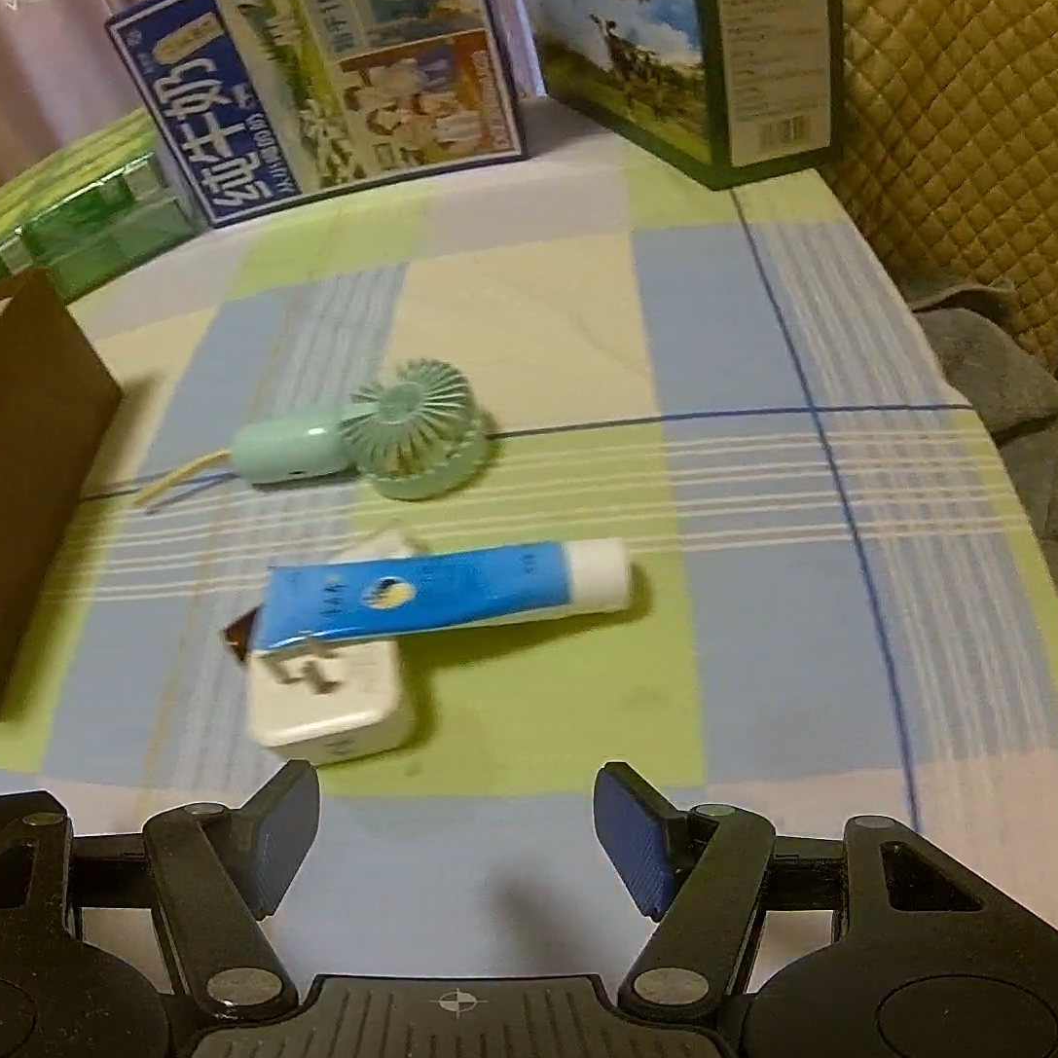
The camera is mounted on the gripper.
Give an estimate of the distance between the brown box located at (7, 401) and the tube located at (580, 576).
A: 13 in
B: 3 in
C: 5 in
D: 8 in
A
Report the longest visible dimension of the tube.
A: 59 in
B: 27 in
C: 6 in
D: 12 in
C
which one is more distant the brown box or the tube
A: the brown box
B: the tube
A
